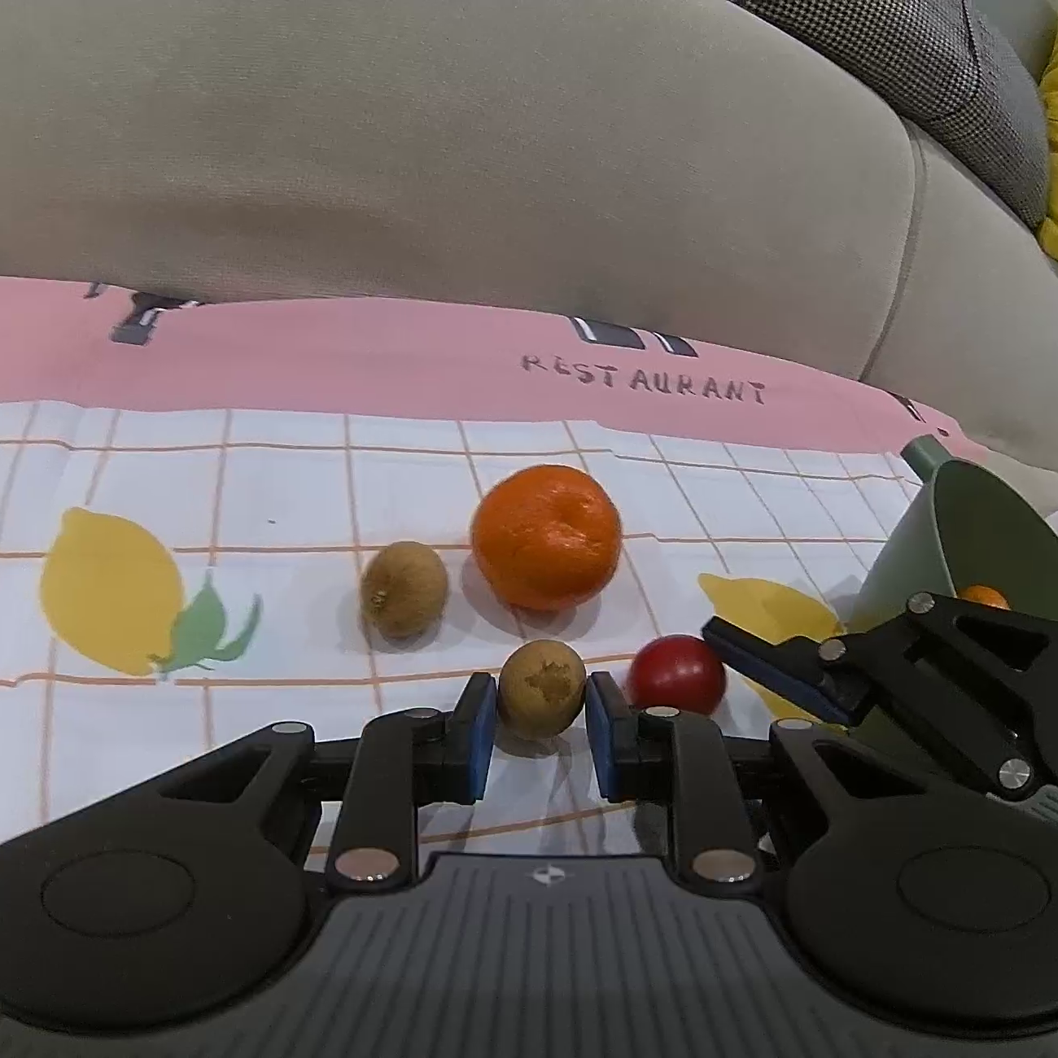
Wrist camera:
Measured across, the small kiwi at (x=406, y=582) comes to 0.025m.
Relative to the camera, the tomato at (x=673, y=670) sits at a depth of 0.173m.
